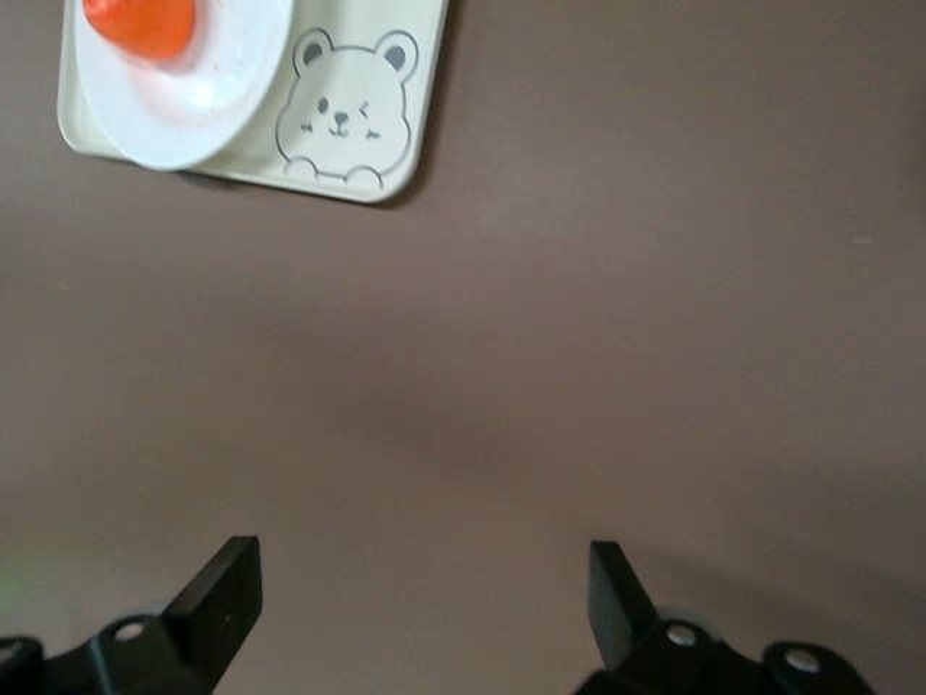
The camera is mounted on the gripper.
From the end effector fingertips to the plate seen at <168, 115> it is forty-five centimetres.
